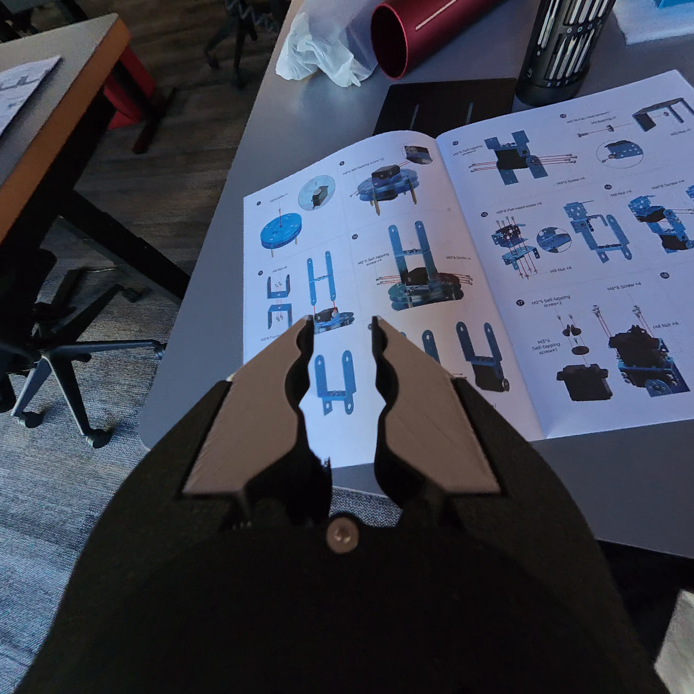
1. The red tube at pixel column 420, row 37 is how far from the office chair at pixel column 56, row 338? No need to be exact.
Around 142cm.
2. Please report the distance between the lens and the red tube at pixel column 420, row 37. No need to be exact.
Close to 29cm.
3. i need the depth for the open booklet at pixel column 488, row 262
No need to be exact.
It's roughly 23cm from the lens.
